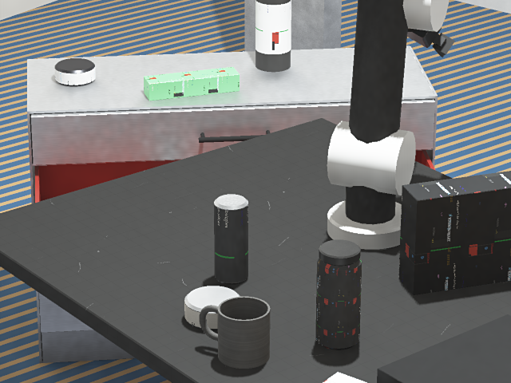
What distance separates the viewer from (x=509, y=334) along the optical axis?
8.899ft

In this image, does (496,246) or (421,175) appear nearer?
(496,246)

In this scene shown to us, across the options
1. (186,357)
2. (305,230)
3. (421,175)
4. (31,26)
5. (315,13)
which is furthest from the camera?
(31,26)

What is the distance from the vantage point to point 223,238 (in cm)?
291.7

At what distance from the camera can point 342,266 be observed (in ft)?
8.864

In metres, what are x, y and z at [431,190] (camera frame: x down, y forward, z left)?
(-0.002, 2.886, -0.268)

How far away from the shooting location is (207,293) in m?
2.847

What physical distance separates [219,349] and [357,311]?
20.6cm

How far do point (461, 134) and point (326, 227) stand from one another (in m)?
2.173

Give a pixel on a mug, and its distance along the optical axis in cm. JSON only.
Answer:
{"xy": [240, 331], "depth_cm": 268.4}

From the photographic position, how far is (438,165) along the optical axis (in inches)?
199.14

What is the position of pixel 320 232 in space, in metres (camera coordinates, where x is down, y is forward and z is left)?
(0.068, 3.123, -0.107)

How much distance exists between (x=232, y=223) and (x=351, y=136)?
0.269m

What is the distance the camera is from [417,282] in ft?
9.549

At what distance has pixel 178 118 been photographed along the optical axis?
3.865 meters

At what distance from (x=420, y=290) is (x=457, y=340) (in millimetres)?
231

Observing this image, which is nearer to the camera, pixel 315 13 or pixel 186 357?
pixel 186 357

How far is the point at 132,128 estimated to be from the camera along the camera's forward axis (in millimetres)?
3863
